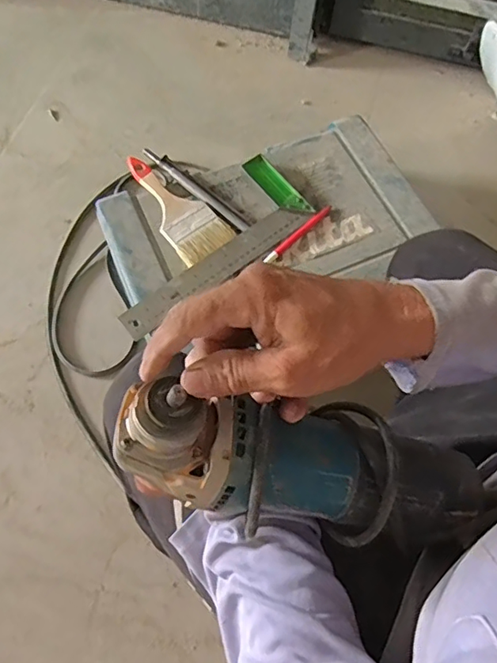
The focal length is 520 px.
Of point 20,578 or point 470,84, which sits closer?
point 20,578

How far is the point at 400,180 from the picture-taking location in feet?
2.42

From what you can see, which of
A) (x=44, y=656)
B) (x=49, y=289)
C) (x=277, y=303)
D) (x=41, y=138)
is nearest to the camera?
(x=277, y=303)

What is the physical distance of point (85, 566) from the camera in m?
0.64

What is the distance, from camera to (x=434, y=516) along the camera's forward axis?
334mm

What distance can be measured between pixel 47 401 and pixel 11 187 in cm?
37.8

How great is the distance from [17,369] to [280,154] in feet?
1.61

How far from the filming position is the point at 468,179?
89.9 centimetres

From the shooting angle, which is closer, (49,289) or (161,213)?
(161,213)

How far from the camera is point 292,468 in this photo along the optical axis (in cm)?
30.6

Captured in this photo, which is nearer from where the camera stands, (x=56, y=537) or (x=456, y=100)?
(x=56, y=537)

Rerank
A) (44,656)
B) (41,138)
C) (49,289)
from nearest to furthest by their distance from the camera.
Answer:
(44,656) < (49,289) < (41,138)

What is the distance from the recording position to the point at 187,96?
3.094ft

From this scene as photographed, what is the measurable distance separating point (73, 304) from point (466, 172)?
0.70 metres

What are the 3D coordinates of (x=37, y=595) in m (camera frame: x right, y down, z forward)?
(-0.254, 0.318, 0.621)

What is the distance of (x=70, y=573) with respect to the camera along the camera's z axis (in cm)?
63.3

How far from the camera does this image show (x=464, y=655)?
250 millimetres

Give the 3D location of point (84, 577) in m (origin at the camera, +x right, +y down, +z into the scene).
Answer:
(-0.202, 0.303, 0.632)

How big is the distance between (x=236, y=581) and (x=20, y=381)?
1.647 feet

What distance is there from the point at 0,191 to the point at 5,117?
0.16 meters

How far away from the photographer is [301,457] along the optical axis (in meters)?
0.31

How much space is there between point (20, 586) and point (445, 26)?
3.590 feet

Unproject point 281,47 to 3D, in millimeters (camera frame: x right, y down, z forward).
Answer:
(63, -544, 987)
